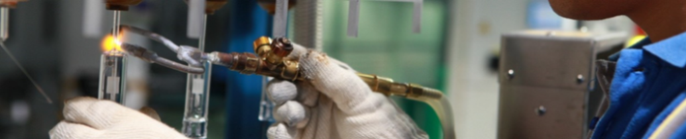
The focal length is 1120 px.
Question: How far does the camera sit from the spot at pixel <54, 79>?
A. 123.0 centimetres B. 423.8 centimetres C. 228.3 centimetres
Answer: A

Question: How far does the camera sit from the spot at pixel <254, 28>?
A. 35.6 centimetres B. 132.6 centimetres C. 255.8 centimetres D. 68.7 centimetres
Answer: B

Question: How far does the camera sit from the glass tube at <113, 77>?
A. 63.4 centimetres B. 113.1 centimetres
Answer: B

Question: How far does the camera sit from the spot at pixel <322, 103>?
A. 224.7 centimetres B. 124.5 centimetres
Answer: B

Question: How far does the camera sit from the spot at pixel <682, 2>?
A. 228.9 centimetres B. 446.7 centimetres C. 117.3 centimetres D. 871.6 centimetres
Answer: C

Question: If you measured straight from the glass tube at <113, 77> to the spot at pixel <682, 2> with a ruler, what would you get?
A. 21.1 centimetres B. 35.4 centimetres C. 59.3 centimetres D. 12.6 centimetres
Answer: C

